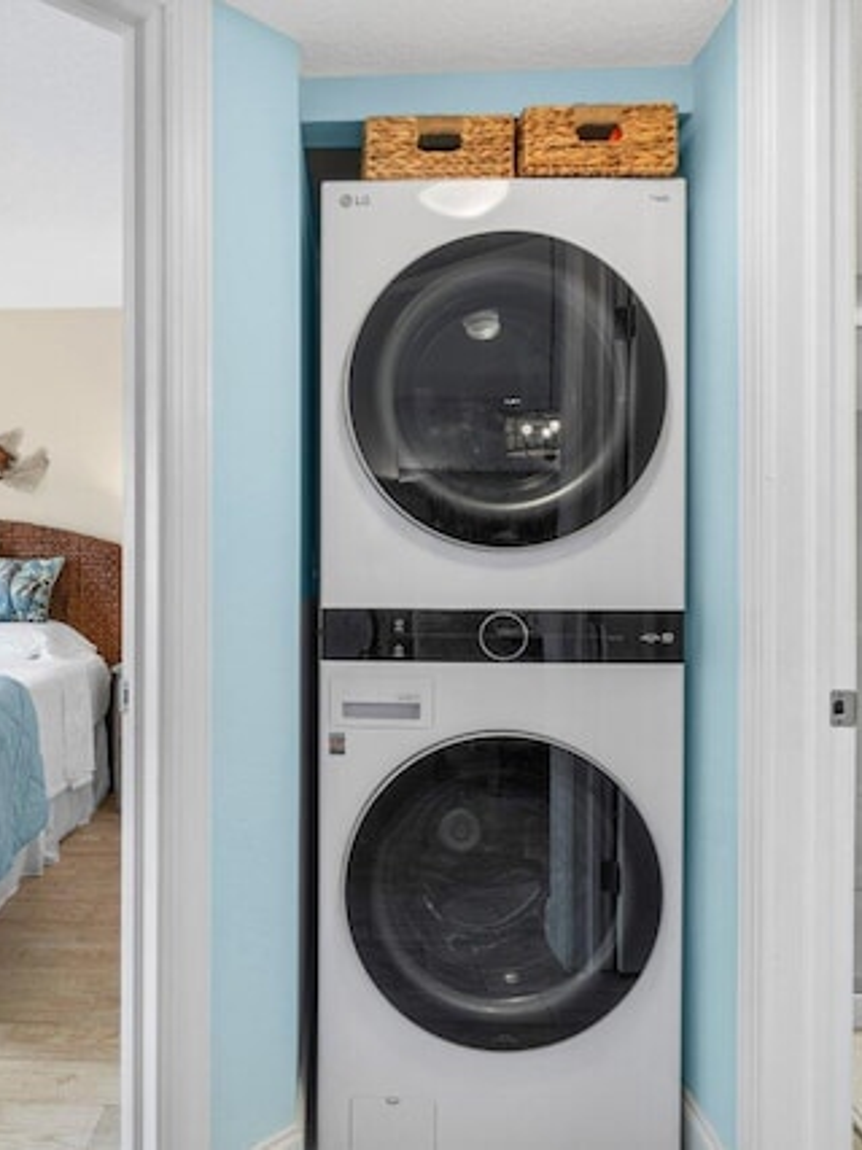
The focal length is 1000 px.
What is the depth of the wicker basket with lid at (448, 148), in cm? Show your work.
Edge pixels: (361, 149), (516, 147)
Actual size: about 29.8 cm
Size in pixels = sqrt((516 - 361)^2 + (149 - 147)^2) = 155 px
Distance from the camera = focal length * actual size / size in pixels = 1000 * 29.8 / 155 = 192.3 cm
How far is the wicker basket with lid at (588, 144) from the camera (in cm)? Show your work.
Edge pixels: (516, 139), (679, 139)
Actual size: about 30.9 cm
Size in pixels = 679 - 516 = 163 px
Distance from the camera = focal length * actual size / size in pixels = 1000 * 30.9 / 163 = 189.6 cm
